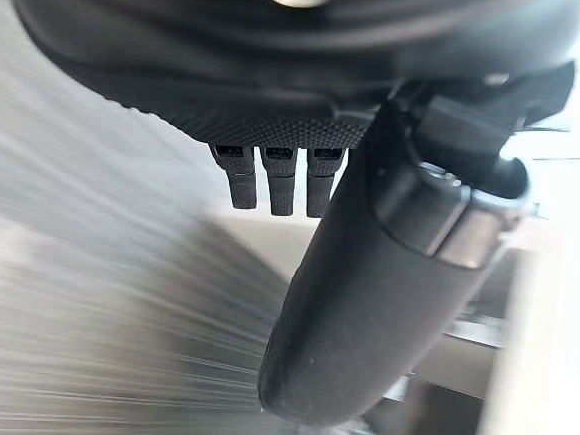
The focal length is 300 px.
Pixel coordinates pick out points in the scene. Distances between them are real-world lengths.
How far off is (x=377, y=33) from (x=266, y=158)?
0.272 ft

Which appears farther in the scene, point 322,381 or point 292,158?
point 292,158

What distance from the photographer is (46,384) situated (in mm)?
588

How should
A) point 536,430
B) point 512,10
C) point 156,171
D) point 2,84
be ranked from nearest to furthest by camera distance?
point 512,10, point 536,430, point 2,84, point 156,171

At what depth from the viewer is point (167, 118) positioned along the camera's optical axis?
0.249ft

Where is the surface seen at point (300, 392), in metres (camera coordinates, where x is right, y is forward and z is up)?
(0.003, 0.069, -0.042)

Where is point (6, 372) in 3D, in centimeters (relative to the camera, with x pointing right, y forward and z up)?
(-50.7, 53.9, -27.8)

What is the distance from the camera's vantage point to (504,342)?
41.4cm

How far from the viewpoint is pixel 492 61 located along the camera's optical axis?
0.041 meters

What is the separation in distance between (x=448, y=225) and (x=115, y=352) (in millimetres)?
825

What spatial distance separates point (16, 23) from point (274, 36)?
718 millimetres

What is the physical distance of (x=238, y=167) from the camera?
12.7cm

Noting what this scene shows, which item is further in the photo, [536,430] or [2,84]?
[2,84]

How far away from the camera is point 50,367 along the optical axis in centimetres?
59.3

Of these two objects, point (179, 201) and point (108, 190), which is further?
point (179, 201)

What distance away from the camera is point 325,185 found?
135 millimetres

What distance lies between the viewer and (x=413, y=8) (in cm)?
3.9

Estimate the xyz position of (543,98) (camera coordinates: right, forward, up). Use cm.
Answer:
(3.7, 4.2, 1.7)

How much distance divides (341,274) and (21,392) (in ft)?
2.563

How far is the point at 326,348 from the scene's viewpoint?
59 millimetres

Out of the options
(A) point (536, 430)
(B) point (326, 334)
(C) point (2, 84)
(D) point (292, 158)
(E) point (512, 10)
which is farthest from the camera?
(C) point (2, 84)

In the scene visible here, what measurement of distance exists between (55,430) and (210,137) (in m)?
0.825

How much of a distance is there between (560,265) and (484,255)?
506 millimetres
